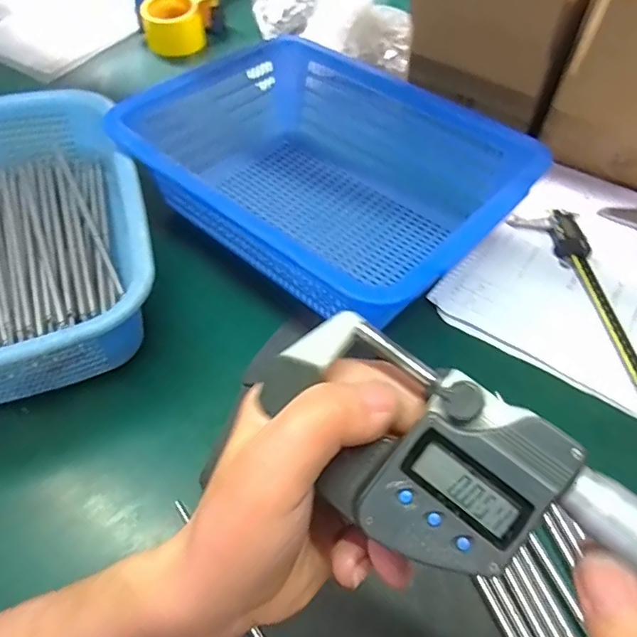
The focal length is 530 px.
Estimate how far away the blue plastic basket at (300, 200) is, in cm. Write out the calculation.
Edge pixels: (150, 87), (428, 291)
True size ~ 35.0 cm
Size in the image = sqrt((428 - 150)**2 + (291 - 87)**2) = 345 px
Depth = focal length * true size / size in the image = 530 * 35.0 / 345 = 53.8 cm
